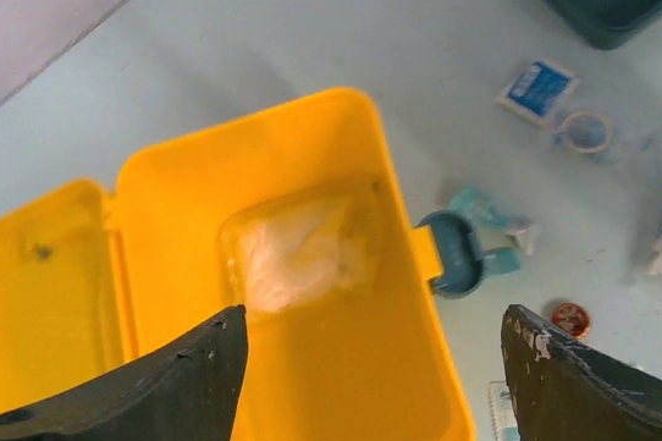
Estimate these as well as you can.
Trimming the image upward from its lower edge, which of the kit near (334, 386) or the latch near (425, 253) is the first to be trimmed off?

The kit

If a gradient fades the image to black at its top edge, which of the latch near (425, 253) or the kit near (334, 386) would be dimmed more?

The latch

